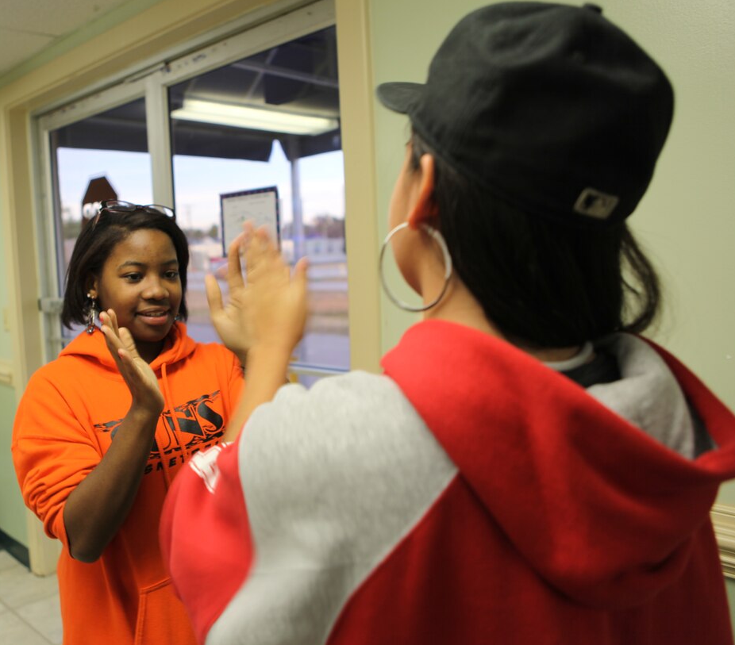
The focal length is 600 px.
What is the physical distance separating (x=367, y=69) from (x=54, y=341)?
2.49 metres

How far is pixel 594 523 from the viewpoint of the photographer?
49 cm

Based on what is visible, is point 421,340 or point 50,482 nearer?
point 421,340

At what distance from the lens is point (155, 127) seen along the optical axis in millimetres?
2498

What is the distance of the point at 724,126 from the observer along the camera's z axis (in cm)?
107

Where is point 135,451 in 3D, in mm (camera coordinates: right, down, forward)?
(-393, 219, 1022)

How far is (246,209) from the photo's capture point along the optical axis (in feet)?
7.18

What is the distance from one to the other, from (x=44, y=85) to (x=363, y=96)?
200cm

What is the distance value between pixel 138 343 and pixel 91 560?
49cm

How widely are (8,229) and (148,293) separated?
2.36 meters

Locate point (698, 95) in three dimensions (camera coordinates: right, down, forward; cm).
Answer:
(60, -41, 109)

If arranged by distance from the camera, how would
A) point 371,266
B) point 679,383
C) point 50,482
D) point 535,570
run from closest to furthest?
point 535,570, point 679,383, point 50,482, point 371,266

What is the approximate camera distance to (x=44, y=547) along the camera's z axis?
10.4ft

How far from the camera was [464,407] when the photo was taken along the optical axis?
0.48m

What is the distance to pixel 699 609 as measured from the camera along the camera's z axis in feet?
2.08

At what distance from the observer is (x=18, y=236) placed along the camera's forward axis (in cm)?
317

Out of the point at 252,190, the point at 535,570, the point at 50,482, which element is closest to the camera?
the point at 535,570

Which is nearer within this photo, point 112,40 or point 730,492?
point 730,492

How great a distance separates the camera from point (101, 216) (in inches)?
54.4

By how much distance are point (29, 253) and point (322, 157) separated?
2062 millimetres

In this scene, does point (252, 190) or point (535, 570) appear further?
point (252, 190)

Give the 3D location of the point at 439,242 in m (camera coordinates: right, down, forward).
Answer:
(0.07, -0.08, 0.57)

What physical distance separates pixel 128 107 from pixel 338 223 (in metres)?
1.51
